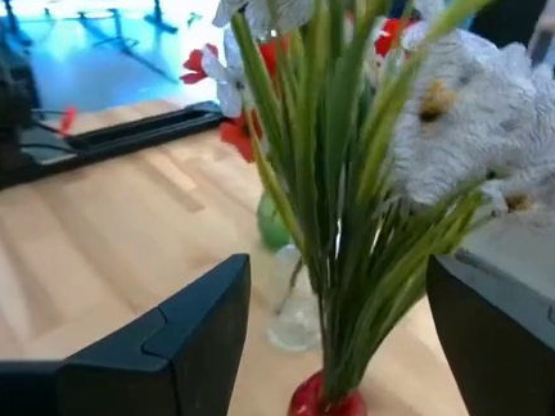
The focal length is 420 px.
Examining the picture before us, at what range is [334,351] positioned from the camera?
21.0 centimetres

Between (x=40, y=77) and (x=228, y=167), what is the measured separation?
3037mm

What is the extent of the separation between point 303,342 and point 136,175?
15.49 inches

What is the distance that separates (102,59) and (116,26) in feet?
2.250

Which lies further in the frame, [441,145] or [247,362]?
[247,362]

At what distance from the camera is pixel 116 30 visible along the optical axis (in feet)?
12.985

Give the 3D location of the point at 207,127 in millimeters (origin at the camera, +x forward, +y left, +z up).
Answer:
(807, 131, 153)

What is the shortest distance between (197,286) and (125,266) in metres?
0.458

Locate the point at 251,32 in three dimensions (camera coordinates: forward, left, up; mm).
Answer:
(124, 8, 52)

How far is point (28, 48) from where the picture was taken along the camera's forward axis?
11.836ft

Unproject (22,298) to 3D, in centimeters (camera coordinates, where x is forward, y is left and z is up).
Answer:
(46.3, 26.9, -9.6)

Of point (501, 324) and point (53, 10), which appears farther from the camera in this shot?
point (53, 10)

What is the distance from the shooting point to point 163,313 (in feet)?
0.239

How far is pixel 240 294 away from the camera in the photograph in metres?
0.092

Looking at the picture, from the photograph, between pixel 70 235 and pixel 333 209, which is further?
pixel 70 235

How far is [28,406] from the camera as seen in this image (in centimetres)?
3.5

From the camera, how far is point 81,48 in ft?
12.230

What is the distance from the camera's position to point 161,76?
10.917 feet

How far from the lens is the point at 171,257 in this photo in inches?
20.69

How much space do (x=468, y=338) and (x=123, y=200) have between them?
0.589 metres

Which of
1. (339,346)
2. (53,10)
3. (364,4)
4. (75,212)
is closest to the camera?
(364,4)

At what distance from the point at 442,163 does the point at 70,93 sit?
3.279 m

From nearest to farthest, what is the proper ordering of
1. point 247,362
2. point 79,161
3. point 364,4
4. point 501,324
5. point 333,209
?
point 501,324
point 364,4
point 333,209
point 247,362
point 79,161
